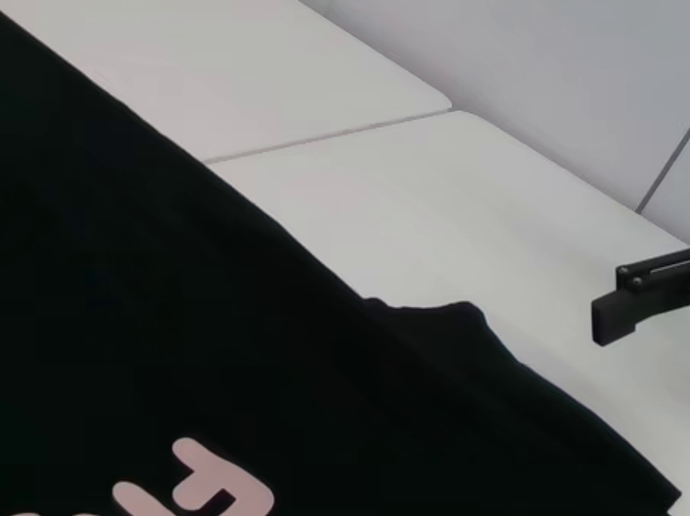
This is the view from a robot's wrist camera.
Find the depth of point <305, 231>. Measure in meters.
That's 0.559m.
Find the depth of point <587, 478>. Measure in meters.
That's 0.440m.
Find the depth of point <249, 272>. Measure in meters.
That's 0.489m.
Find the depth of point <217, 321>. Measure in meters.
That's 0.446m.
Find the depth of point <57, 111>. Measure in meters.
That's 0.548m.
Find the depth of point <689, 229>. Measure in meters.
That's 0.835m.
